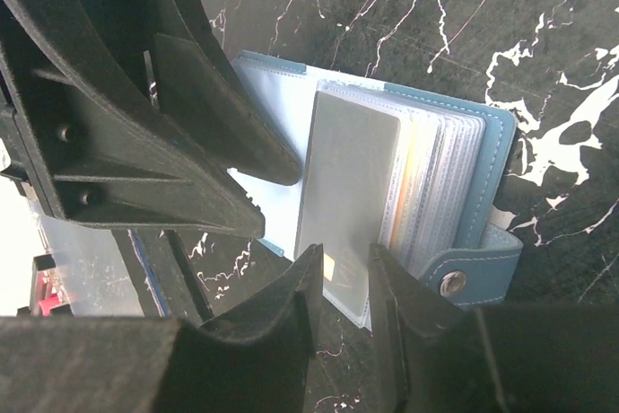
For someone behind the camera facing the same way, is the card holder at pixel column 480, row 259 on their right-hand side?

yes

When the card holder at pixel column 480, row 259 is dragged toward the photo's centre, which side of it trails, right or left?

right

